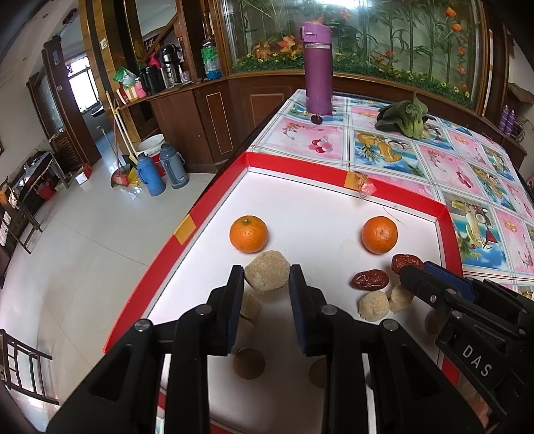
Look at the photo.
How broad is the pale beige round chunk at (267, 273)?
2.6 cm.
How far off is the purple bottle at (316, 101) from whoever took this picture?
39.3 cm.
